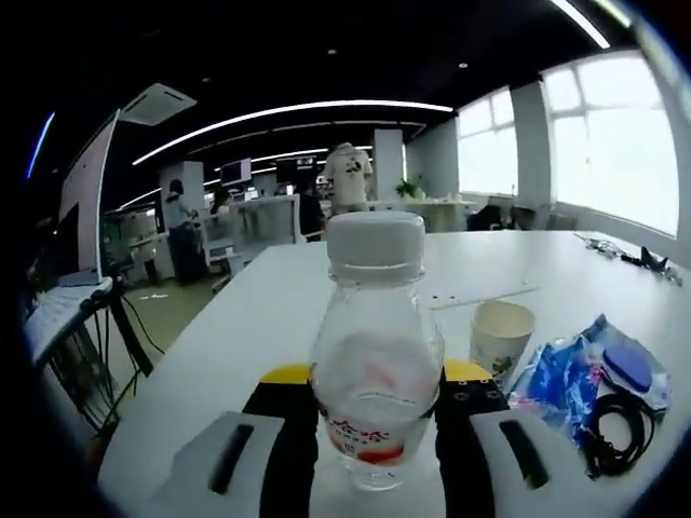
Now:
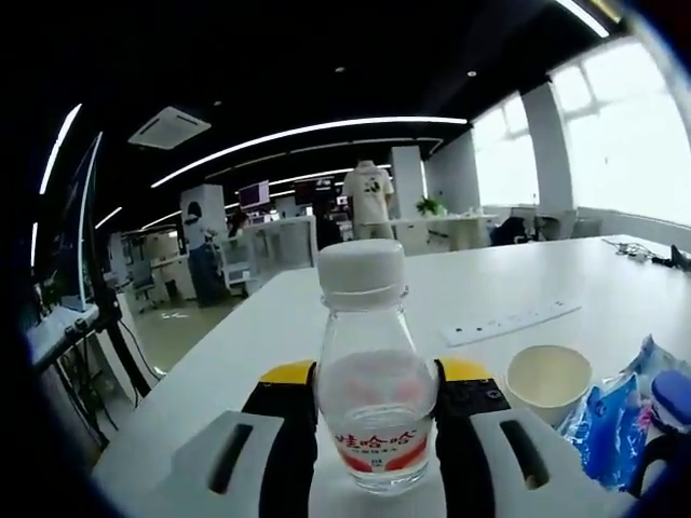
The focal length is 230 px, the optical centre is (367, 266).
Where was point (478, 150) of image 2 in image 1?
[461, 138]
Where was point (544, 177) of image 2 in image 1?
[525, 170]
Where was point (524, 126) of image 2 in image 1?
[509, 120]
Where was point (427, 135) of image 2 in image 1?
[410, 120]
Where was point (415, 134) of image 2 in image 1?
[398, 118]
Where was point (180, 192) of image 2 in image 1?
[160, 169]
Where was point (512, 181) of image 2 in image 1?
[492, 171]
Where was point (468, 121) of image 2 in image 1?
[453, 109]
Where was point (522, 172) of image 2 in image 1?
[503, 163]
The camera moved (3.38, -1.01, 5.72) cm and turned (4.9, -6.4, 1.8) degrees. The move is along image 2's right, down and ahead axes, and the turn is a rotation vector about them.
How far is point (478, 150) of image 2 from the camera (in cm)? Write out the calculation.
Same point in image 1: (461, 138)
Lens distortion: too large to triangulate
Depth by eye ≈ 360.3 cm
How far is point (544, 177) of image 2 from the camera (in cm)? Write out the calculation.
Same point in image 1: (525, 170)
Lens distortion: too large to triangulate
Depth by eye ≈ 212.2 cm
